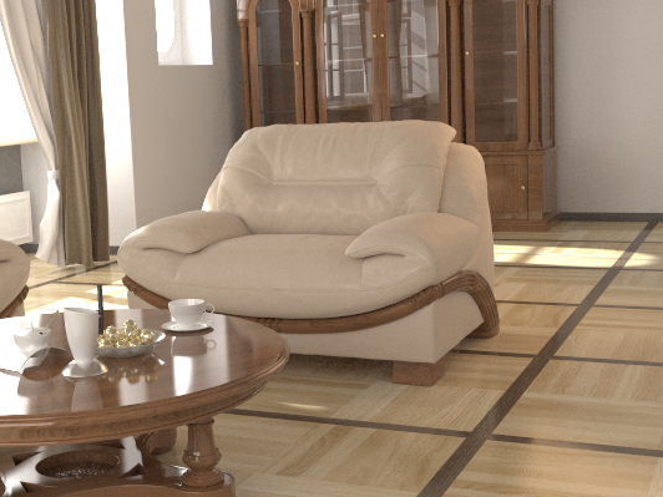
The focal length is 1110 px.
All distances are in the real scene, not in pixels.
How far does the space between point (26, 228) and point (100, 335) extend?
15.5 feet

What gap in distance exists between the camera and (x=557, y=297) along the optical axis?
17.8ft

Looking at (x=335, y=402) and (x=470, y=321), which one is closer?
(x=335, y=402)

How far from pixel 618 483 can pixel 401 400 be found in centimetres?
95

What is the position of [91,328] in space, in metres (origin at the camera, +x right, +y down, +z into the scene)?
(-0.58, 0.19, 2.65)

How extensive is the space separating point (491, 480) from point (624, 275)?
316 centimetres

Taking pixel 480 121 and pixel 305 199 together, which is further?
pixel 480 121

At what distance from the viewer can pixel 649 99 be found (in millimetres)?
7873

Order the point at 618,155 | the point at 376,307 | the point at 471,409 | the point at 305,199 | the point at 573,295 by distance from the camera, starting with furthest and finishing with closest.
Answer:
1. the point at 618,155
2. the point at 573,295
3. the point at 305,199
4. the point at 376,307
5. the point at 471,409

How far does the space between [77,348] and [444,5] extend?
18.3ft

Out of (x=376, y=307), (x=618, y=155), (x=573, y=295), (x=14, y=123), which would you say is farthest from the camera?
(x=618, y=155)

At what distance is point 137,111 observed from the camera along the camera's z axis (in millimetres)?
7180

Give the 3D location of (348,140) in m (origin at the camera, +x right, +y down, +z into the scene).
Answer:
(0.07, -0.45, 4.61)

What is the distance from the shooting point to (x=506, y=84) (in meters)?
7.65

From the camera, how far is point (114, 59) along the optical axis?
707 centimetres

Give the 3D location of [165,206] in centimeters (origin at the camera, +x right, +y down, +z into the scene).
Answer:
(-115, -29, 755)

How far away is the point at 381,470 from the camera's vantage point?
3.10 meters

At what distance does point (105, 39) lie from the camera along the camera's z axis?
7.07m

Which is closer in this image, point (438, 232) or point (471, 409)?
point (471, 409)

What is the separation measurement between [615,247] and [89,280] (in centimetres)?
317

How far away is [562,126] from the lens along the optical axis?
26.6 feet

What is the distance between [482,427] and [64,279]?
3573 mm

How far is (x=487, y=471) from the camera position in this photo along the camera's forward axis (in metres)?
3.08
